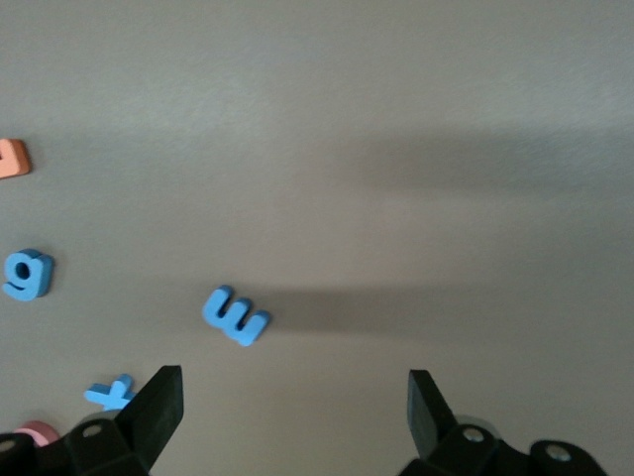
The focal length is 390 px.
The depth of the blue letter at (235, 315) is 23.3 cm.
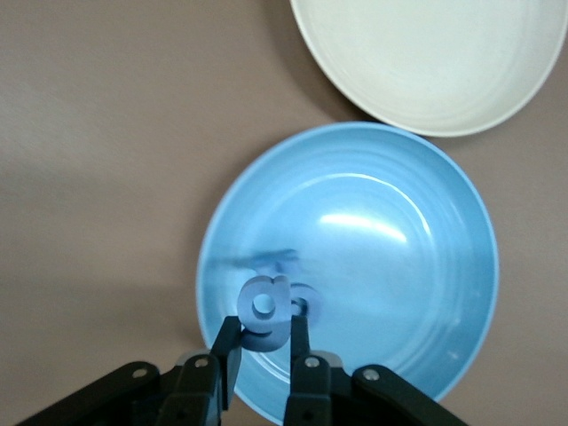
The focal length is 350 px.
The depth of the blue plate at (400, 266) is 23.9 cm.
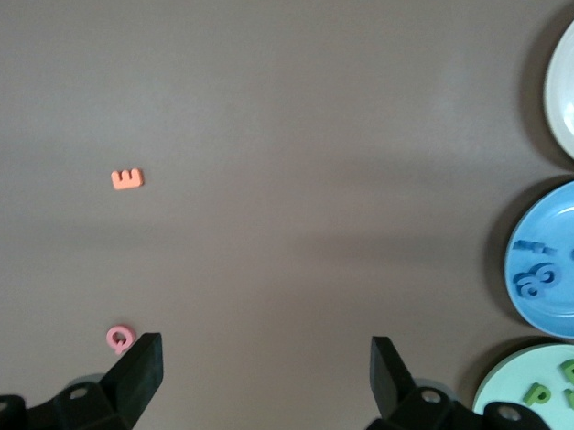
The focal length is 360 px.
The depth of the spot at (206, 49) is 38.6 cm.
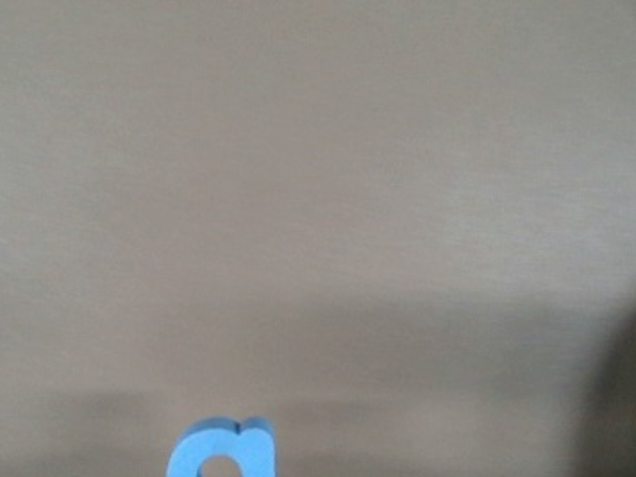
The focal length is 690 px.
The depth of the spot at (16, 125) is 20.7 cm.
